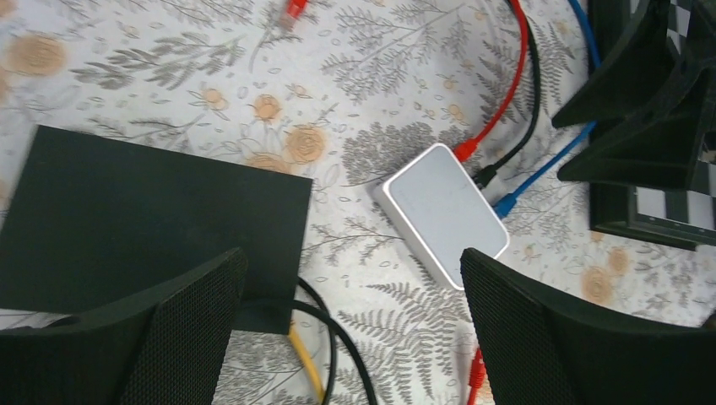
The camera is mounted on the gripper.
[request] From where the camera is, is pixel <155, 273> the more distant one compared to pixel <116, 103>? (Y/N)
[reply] N.
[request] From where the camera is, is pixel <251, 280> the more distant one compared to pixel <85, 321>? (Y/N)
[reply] Y.
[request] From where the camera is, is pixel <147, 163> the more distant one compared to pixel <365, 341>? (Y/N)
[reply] N.
